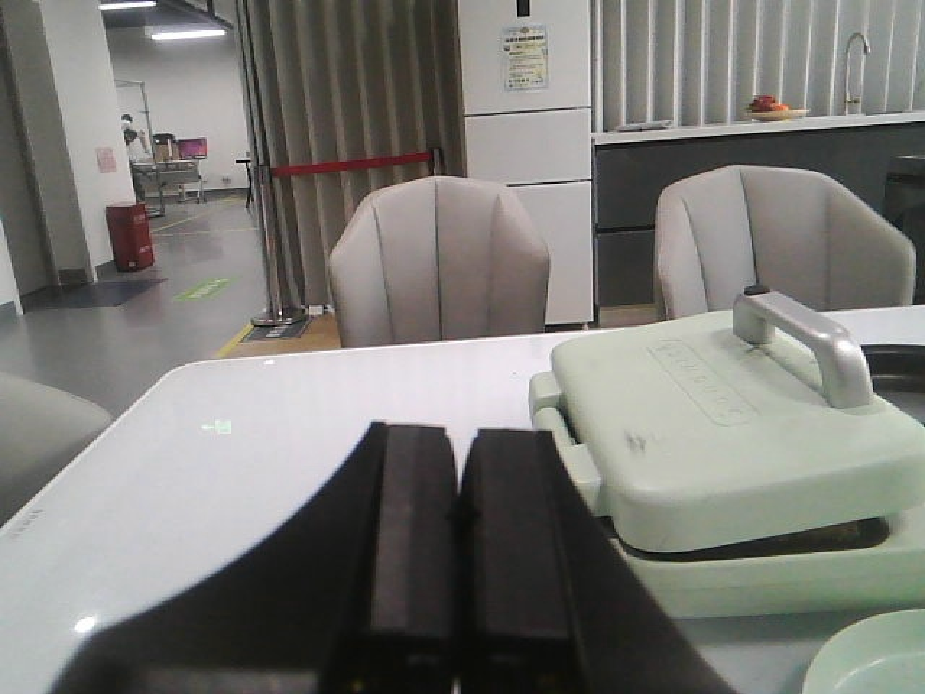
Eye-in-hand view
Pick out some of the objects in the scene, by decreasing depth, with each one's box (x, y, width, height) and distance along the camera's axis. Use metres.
1. beige chair: [330, 176, 219, 171]; 1.665 m
2. beige chair: [655, 165, 260, 153]; 1.397 m
3. beige chair: [0, 373, 111, 152]; 0.715 m
4. light green electric griddle: [530, 289, 395, 328]; 0.365 m

